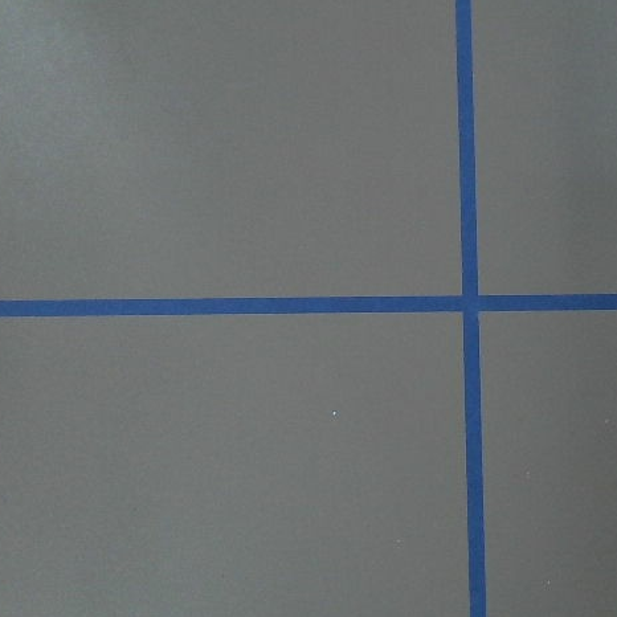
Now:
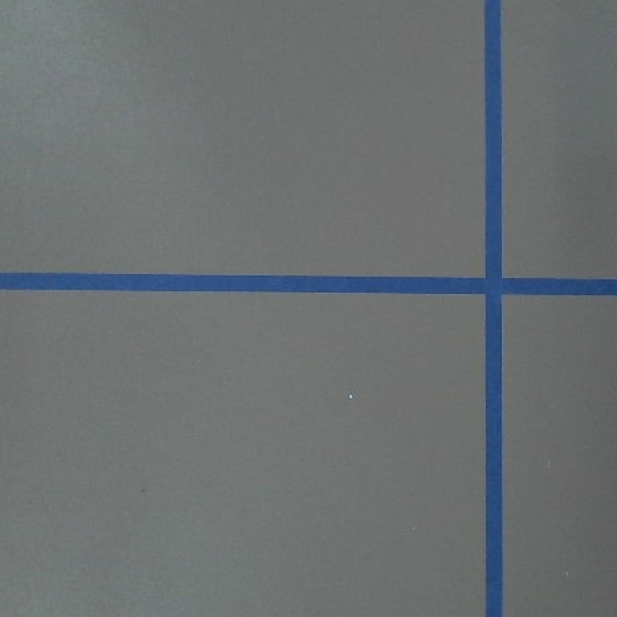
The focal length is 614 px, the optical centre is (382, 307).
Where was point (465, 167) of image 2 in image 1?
[441, 189]
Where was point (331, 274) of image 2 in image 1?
[314, 295]
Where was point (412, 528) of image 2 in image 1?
[397, 541]
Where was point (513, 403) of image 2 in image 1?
[492, 416]
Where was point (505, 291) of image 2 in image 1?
[482, 309]
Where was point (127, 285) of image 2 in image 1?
[117, 310]
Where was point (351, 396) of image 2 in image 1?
[335, 413]
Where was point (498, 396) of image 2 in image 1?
[478, 410]
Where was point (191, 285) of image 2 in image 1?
[178, 308]
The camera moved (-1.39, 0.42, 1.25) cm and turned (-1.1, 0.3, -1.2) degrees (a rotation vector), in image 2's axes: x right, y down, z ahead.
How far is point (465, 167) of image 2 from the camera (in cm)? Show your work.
Match in image 1: (441, 189)
Lens distortion: small
Without the rotation = (441, 189) rotated by (1.1, -0.3, 1.2) degrees = (441, 178)
Parallax in x = 441 - 465 = -24 px
Pixels from centre = 441 - 382 = 59 px
Depth = (focal length · move right - pixels from centre · move ahead) / parallax = (614 · (-1.39) - 59 · 1.25) / (-24) = (-853.46 - 73.75) / (-24) = -927.21 / (-24) = 38.6 cm
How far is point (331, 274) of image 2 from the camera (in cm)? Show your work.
Match in image 1: (314, 295)
Lens distortion: small
Without the rotation = (314, 295) rotated by (1.1, -0.3, 1.2) degrees = (311, 282)
Parallax in x = 311 - 331 = -20 px
Pixels from centre = 311 - 382 = -71 px
Depth = (focal length · move right - pixels from centre · move ahead) / parallax = (614 · (-1.39) - (-71) · 1.25) / (-20) = (-853.46 - (-88.75)) / (-20) = -764.71 / (-20) = 38.2 cm
